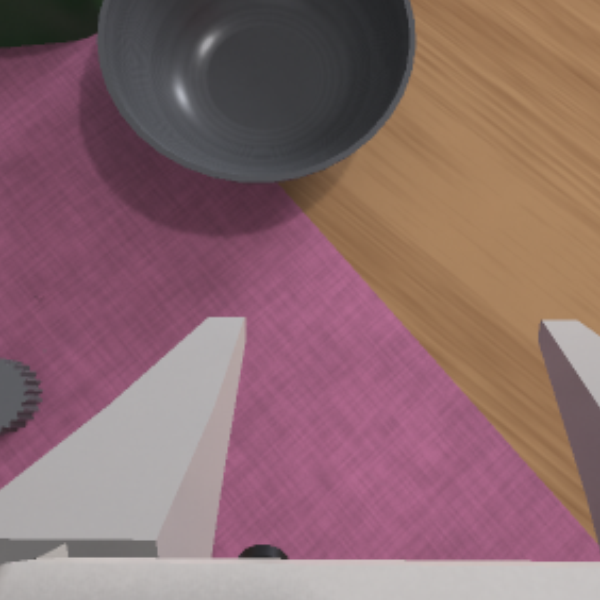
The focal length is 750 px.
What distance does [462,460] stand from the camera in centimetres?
37.0

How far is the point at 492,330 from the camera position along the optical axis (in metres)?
0.38

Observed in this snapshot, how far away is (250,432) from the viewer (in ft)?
1.22

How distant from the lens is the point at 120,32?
360mm

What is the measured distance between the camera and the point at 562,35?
1.322ft

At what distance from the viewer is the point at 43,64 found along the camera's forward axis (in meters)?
0.40
